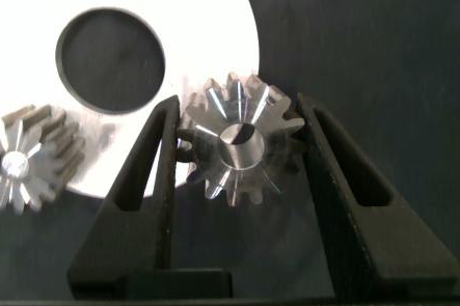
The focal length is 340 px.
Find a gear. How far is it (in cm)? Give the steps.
Position in the image: (246, 162)
Endpoints: (225, 189), (259, 79)
Size in pixels = √((259 - 225)² + (189 - 79)²) = 115 px
Actual size ≈ 3.7 cm
Distance = focal length × actual size / size in pixels = 340 × 3.7 / 115 = 10.9 cm
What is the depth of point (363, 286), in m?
0.07
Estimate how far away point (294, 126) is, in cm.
10.4
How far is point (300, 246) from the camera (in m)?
0.19
